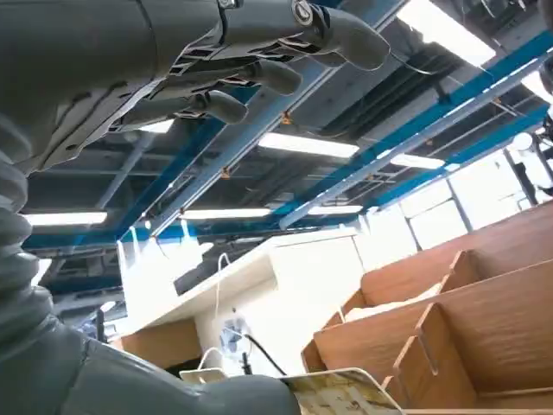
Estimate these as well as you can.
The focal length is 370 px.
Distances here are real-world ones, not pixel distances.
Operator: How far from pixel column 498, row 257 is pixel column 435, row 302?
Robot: 55 mm
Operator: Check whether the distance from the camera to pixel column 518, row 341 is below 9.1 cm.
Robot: No
